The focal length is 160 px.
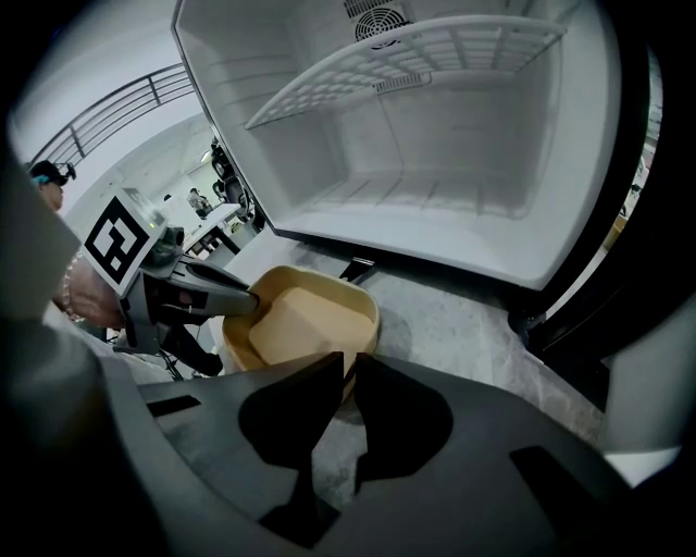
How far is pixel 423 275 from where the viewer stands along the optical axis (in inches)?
7.18

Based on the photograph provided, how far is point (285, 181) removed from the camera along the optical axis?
265mm

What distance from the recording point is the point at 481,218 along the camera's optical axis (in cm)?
13.8

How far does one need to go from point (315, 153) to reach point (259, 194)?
0.481 ft

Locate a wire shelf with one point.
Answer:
[413, 56]

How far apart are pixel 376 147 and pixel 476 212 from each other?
0.229m

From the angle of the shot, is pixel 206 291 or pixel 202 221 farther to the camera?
pixel 202 221

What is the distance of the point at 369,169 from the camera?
1.008 ft

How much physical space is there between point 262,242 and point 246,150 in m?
0.226

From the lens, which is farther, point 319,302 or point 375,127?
point 375,127

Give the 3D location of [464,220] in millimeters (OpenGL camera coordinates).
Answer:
(119, 54, -143)

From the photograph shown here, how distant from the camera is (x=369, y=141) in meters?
0.264

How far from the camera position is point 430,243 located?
138 millimetres

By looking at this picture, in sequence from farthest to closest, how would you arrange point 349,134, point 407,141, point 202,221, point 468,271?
point 202,221, point 349,134, point 407,141, point 468,271

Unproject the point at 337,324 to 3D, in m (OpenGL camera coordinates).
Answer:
(-0.011, -0.052, -0.160)

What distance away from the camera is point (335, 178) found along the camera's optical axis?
13.46 inches

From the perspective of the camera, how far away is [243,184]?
227mm

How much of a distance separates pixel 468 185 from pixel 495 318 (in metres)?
0.177
